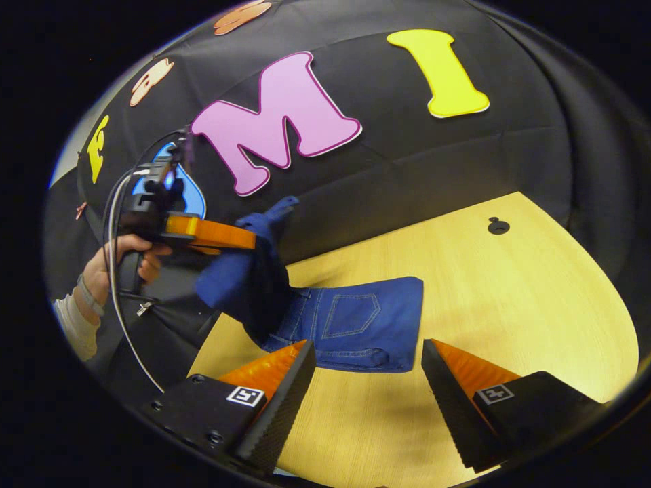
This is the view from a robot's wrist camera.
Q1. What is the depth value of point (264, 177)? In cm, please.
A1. ~51.7 cm

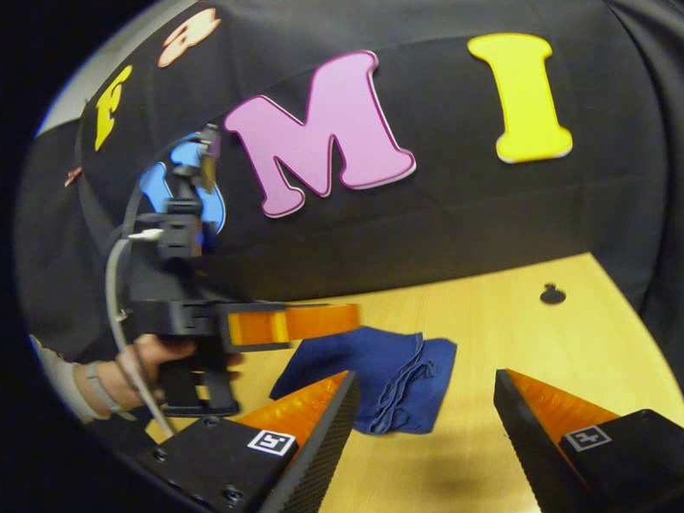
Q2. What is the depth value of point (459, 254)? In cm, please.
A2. ~56.6 cm

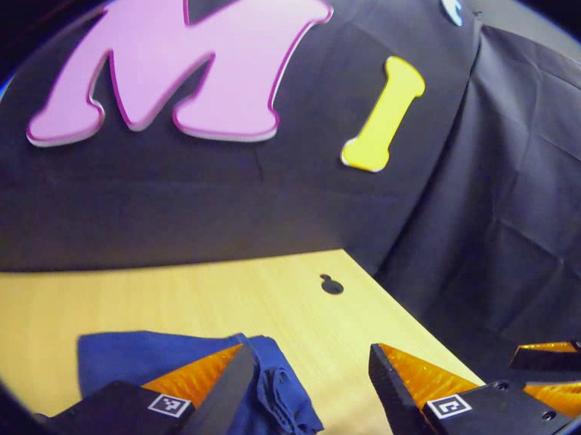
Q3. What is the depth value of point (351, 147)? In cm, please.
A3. ~42.6 cm

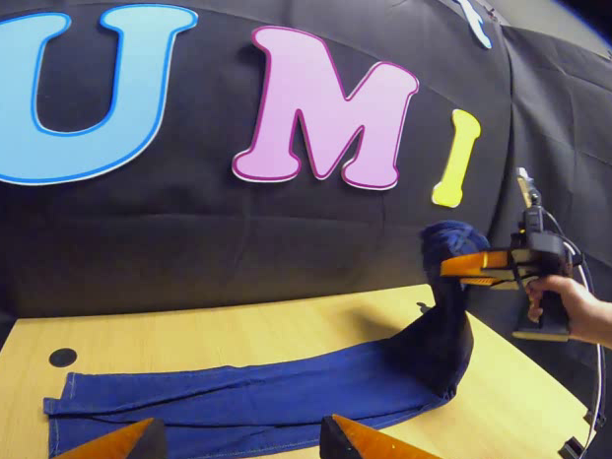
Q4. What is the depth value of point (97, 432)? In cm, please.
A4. ~26.1 cm

